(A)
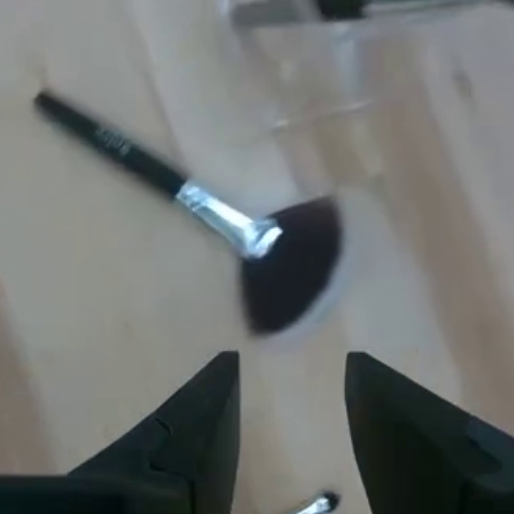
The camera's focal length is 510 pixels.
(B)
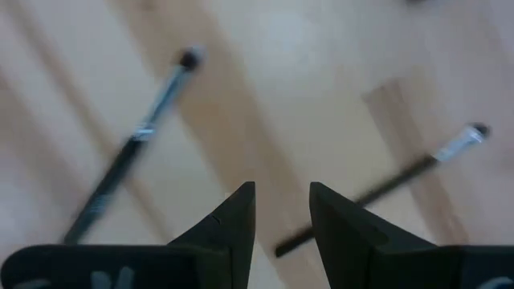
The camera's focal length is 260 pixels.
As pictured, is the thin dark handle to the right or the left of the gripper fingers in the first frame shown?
Left
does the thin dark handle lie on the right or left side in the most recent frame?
Right
